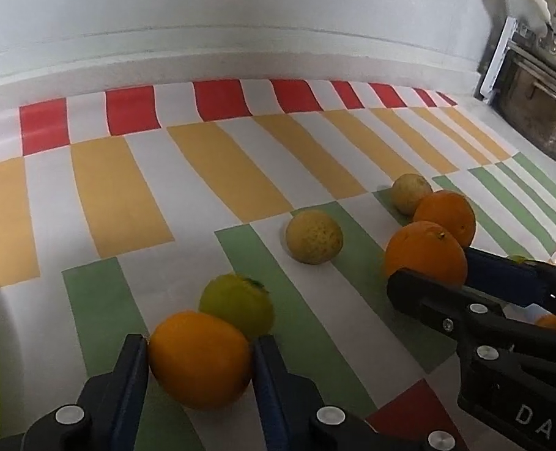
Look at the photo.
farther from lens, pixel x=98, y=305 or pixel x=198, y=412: Pixel x=98, y=305.
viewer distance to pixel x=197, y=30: 270 millimeters.
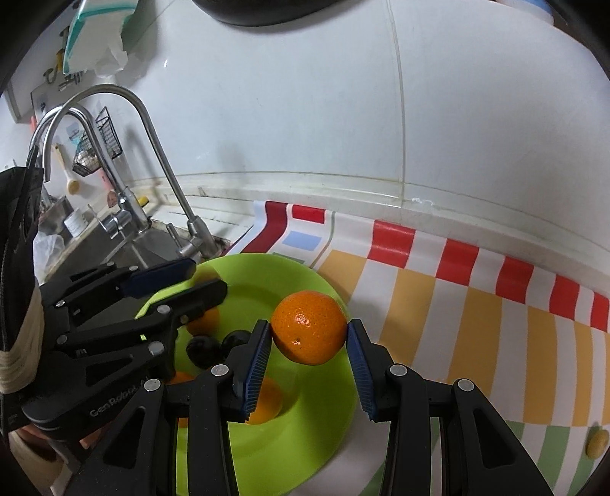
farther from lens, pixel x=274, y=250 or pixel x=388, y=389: Pixel x=274, y=250.
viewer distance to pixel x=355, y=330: 101 millimeters.
